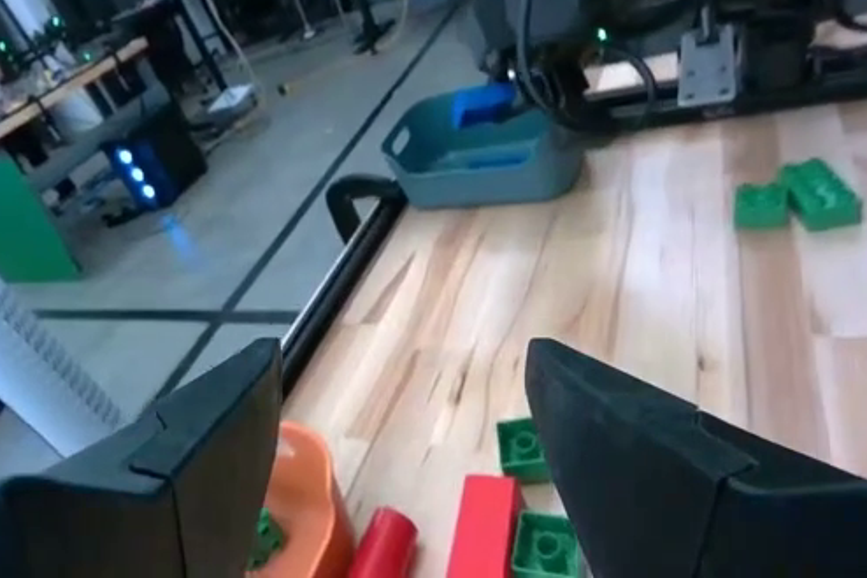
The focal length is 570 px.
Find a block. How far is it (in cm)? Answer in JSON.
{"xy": [490, 506], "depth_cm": 30.6}
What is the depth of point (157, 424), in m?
0.070
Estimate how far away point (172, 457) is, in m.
0.062
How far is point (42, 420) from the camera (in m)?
1.301
